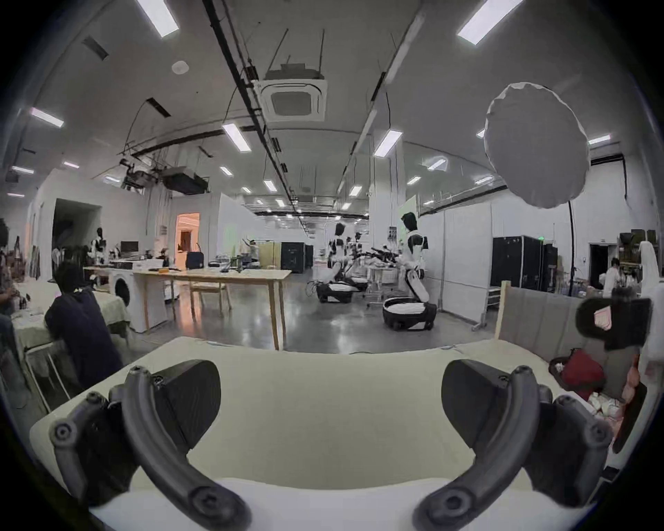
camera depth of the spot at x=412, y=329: 92.3 in
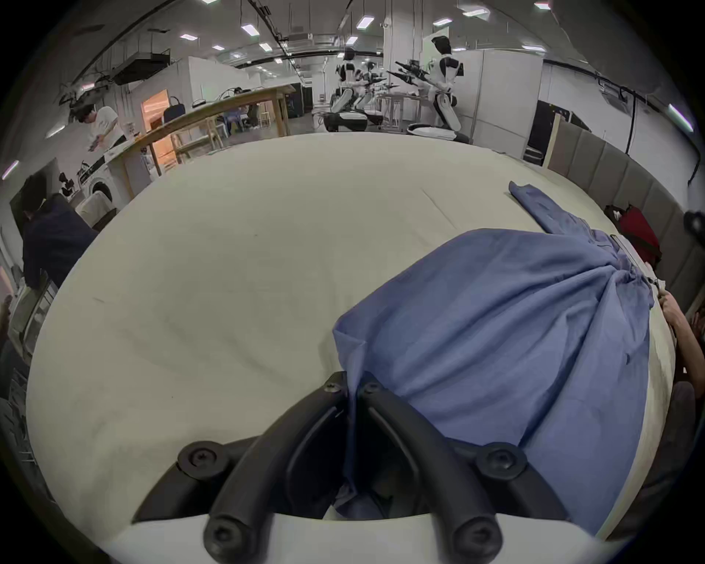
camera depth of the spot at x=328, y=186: 11.3 in
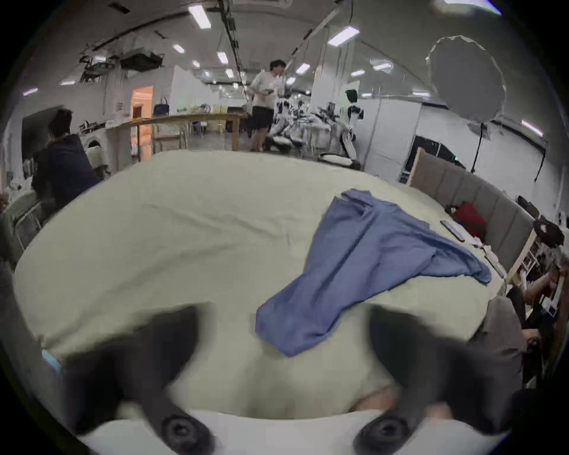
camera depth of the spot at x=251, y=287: 7.9 in
